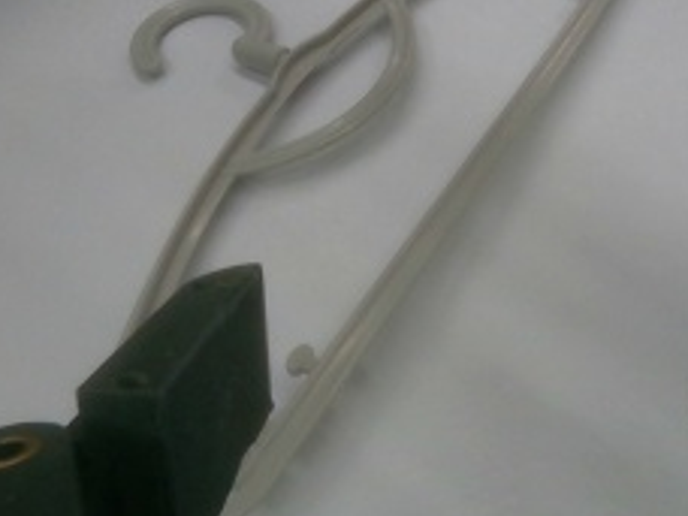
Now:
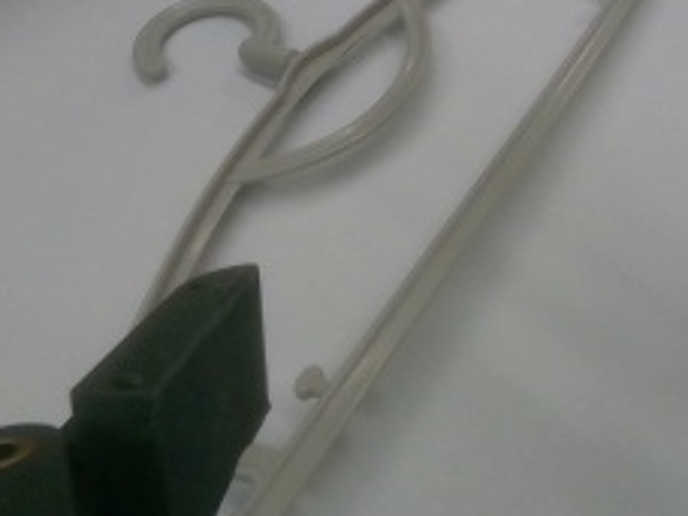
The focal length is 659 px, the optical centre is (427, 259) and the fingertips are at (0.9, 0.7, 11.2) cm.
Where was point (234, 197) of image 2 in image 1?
[229, 188]
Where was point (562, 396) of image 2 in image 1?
[543, 375]
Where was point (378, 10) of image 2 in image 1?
[365, 8]
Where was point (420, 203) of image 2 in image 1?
[406, 192]
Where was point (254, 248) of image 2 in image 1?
[250, 237]
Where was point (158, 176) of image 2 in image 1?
[156, 169]
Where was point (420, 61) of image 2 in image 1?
[406, 57]
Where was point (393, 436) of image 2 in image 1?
[379, 409]
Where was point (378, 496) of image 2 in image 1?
[364, 464]
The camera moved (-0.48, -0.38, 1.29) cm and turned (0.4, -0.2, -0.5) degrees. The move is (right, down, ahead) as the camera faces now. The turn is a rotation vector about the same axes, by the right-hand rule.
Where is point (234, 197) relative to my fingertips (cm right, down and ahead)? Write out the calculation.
In image 1: (229, 188)
Lens distortion: small
Without the rotation = (229, 188) rotated by (-0.4, 0.2, 0.5) degrees = (232, 191)
Parallax in y = 191 - 197 = -6 px, too small to triangulate
Depth: about 24.2 cm
Right of the camera = (x - centre x) * depth / focal length = (234 - 427) * 24.2 / 659 = -7.1 cm
Down from the camera = (y - centre y) * depth / focal length = (197 - 259) * 24.2 / 659 = -2.3 cm
From the fingertips = (right, down, depth) - fingertips = (-7.1, -2.3, 24.2) - (0.9, 0.7, 11.2) = (-8.0, -3.0, 13.0) cm
Between the fingers? no
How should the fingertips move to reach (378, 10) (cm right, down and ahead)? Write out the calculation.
In image 1: (365, 8)
Lens distortion: small
Without the rotation = (365, 8) rotated by (-0.4, 0.2, 0.5) degrees = (370, 13)
Parallax in x = 370 - 378 = -8 px, too small to triangulate
Depth: about 29.0 cm
Right of the camera = (x - centre x) * depth / focal length = (378 - 427) * 29.0 / 659 = -2.2 cm
Down from the camera = (y - centre y) * depth / focal length = (10 - 259) * 29.0 / 659 = -11.0 cm
From the fingertips = (right, down, depth) - fingertips = (-2.2, -11.0, 29.0) - (0.9, 0.7, 11.2) = (-3.1, -11.7, 17.8) cm
Between the fingers? no
